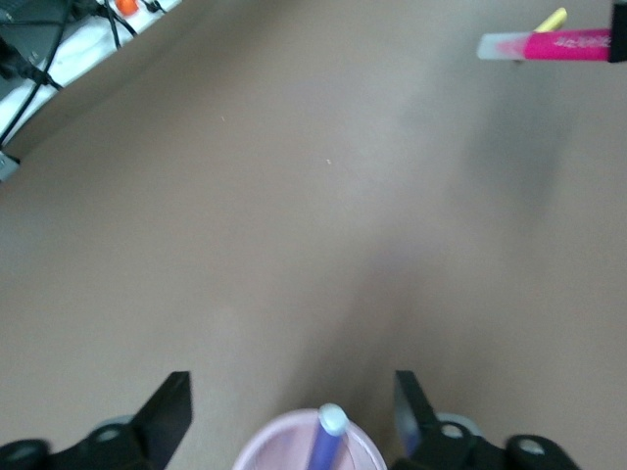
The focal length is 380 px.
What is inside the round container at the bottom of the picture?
A bluish-purple pen
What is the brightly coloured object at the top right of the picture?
A pink pen or marker
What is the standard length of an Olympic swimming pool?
50 metres
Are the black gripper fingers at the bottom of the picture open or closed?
The gripper fingers are open.
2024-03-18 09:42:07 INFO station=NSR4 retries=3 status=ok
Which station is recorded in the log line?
The station recorded is NSR4.
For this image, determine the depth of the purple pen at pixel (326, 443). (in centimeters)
19.8 centimeters
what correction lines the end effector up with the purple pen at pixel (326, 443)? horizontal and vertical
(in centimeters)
right 1.6 centimeters and down 4.8 centimeters
